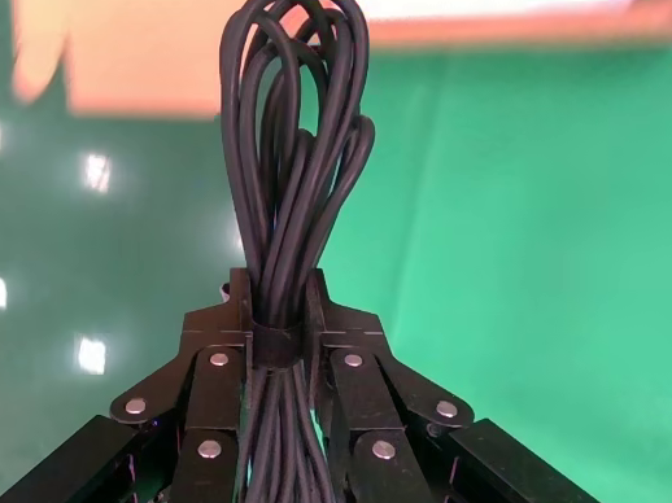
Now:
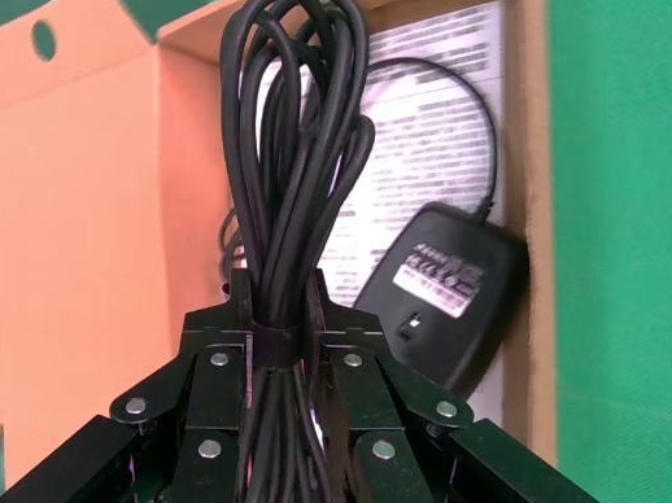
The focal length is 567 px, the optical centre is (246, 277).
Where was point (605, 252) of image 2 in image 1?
out of view
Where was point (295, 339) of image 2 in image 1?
moved
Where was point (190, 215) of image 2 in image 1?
out of view
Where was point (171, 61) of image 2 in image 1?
out of view
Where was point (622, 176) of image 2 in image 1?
out of view
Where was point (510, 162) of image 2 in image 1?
out of view
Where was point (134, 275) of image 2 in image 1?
out of view
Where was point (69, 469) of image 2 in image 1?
on the gripper
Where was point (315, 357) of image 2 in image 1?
on the gripper
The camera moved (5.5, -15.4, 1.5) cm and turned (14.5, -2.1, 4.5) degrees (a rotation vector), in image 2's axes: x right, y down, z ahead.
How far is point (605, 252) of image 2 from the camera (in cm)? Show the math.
In image 1: out of view, so can't triangulate
Depth by eye ≈ 20.3 cm
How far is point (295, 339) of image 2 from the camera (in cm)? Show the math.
In image 1: it moved, so can't triangulate
Depth by eye ≈ 15.2 cm
